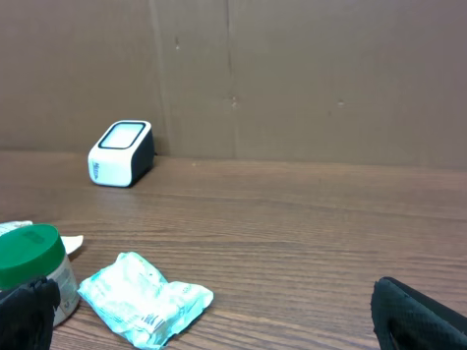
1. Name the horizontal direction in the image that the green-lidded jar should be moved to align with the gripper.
Right
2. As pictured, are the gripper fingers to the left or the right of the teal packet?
Right
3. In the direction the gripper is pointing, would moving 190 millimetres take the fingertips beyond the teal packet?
Yes
